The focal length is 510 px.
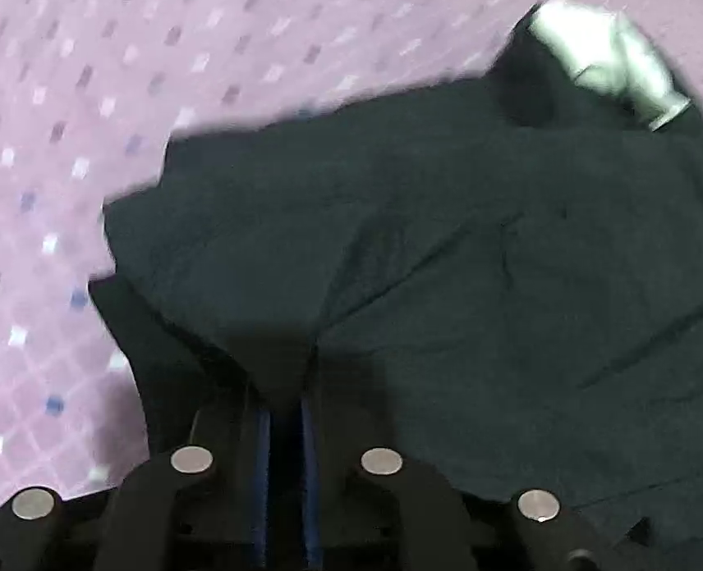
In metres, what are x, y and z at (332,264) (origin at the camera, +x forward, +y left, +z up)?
(0.158, 0.006, 0.007)

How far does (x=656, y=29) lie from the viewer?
0.48 m

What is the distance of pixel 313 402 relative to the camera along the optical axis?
3.99 inches

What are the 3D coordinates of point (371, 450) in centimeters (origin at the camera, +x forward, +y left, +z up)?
(8.5, -0.4, -2.9)

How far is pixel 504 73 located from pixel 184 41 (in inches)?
8.89

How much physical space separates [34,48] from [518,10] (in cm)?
42.4

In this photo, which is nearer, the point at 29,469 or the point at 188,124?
the point at 29,469

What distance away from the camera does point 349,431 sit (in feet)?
0.31

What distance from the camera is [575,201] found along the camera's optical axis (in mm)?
198

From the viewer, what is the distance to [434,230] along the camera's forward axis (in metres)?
0.18

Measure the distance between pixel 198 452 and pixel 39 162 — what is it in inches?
9.86

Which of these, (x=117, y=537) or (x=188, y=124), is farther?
(x=188, y=124)

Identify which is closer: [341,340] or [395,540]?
[395,540]

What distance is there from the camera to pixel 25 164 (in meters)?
0.25

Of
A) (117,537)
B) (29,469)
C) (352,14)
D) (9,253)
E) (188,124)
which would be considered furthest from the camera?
(352,14)

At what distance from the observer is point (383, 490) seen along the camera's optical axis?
0.251ft

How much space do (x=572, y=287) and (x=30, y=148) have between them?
298 millimetres

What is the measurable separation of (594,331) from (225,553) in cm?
16.2

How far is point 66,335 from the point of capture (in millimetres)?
216

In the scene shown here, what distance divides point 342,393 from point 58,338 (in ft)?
0.57

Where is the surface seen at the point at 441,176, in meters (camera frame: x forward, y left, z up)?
(0.185, -0.034, 0.040)

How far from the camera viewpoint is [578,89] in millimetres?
288

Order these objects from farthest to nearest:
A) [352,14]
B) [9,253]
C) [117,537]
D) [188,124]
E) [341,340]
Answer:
[352,14], [188,124], [9,253], [341,340], [117,537]
